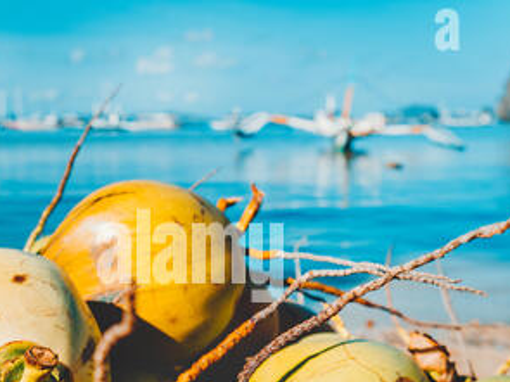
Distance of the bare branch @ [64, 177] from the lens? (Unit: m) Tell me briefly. I'd estimate 0.870 metres.
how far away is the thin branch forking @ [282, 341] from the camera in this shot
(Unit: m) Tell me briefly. Approximately 0.696 metres.
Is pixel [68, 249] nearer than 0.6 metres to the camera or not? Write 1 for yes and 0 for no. 0
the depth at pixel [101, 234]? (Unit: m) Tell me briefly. That's 0.871 metres.
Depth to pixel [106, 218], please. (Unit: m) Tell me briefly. Looks like 0.874 metres.
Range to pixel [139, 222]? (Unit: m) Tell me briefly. Maybe 0.856 metres.
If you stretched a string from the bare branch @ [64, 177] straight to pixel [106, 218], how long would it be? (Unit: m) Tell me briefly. Roughly 0.057 metres in a straight line.
